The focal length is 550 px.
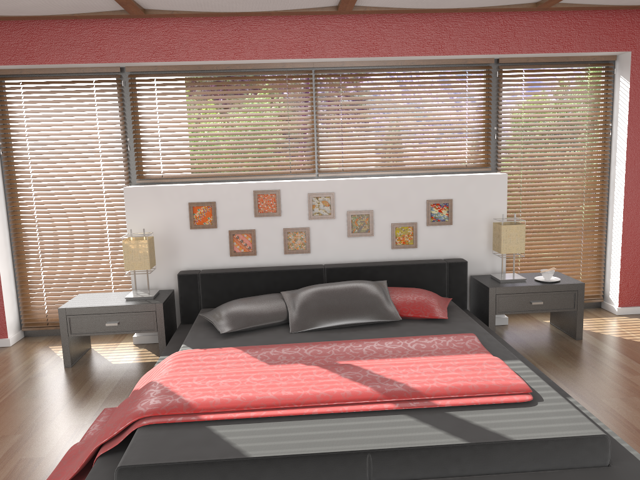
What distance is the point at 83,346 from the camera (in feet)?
13.3

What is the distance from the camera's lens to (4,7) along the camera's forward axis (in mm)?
3331

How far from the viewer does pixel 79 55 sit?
402cm

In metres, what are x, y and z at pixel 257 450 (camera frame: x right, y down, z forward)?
(-0.23, 0.79, 2.07)

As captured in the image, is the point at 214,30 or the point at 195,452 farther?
the point at 214,30

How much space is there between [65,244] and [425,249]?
112 inches

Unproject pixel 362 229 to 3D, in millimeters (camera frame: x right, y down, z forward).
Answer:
(328, -79, 4249)

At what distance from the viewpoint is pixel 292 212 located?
4.19m

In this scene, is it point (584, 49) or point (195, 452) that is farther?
point (584, 49)

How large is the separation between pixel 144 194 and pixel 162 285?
0.70 metres

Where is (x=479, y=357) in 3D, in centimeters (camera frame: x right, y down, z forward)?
(80, 59, 279)

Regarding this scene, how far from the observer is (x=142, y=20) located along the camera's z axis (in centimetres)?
402

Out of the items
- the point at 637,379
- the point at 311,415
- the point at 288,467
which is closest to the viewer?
the point at 288,467

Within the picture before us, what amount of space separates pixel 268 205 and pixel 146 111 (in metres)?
1.22

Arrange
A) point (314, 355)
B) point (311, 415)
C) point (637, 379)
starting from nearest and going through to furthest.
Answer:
1. point (311, 415)
2. point (314, 355)
3. point (637, 379)

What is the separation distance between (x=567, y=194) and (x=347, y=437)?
3401mm

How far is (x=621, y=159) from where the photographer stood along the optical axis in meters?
4.46

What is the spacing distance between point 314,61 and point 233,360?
2.46m

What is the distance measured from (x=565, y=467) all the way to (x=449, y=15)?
326 cm

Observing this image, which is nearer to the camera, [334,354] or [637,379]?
[334,354]

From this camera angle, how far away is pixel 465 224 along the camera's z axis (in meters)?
4.29

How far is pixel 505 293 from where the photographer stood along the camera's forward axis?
394 cm

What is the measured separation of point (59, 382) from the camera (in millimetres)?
3567
